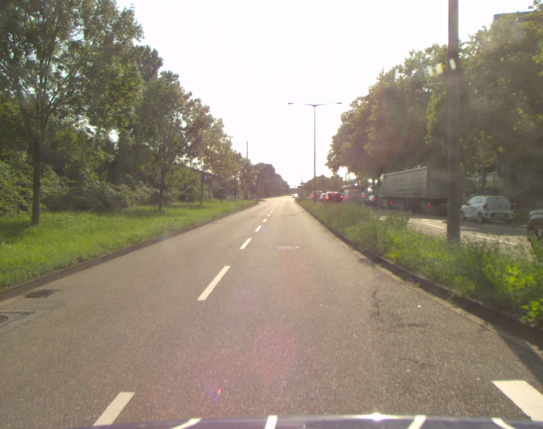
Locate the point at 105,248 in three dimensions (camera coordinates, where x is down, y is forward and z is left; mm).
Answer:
(870, 11525, 4344)

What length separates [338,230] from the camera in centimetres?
1554

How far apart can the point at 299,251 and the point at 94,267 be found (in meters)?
5.44

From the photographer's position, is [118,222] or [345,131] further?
[345,131]

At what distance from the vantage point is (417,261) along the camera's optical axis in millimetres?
7619

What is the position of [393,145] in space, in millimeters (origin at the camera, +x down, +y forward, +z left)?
(-7208, 45232, -12756)

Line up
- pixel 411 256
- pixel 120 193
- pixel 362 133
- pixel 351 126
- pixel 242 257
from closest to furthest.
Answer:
pixel 411 256 → pixel 242 257 → pixel 120 193 → pixel 362 133 → pixel 351 126

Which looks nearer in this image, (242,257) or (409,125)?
(242,257)

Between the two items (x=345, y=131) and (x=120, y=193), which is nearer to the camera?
(x=120, y=193)

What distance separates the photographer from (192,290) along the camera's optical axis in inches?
302

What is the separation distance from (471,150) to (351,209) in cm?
3036

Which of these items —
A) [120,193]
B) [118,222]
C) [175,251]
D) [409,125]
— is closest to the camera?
[175,251]

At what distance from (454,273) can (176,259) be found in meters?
7.18

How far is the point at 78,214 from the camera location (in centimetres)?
2102

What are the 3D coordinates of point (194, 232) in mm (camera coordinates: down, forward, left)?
(771, 19392, 3396)

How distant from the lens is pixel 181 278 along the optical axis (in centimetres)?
882

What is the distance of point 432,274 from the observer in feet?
22.6

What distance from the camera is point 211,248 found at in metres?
13.5

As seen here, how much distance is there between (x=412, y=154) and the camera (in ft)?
160

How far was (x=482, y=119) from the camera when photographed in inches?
1058

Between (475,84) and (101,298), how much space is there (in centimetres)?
2663

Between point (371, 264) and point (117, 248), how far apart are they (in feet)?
22.6

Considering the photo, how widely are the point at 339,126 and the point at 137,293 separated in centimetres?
7206
